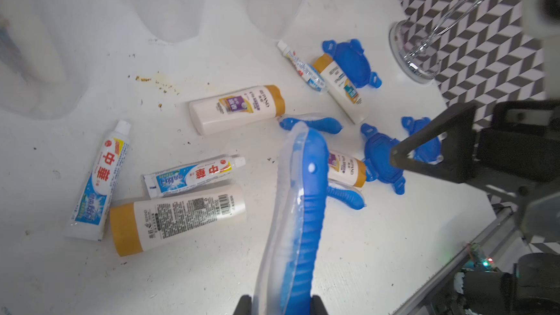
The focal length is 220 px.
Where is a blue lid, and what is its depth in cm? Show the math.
Pixel: (346, 52)
Opposite edges: (339, 43), (377, 87)
Size in the image = √((377 - 339)² + (87 - 43)²) = 58 px
Actual size ≈ 10.9 cm
Depth = focal length × actual size / size in the image = 220 × 10.9 / 58 = 41.3 cm
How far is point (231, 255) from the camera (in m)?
0.239
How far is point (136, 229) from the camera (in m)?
0.190
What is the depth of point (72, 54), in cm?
22.6
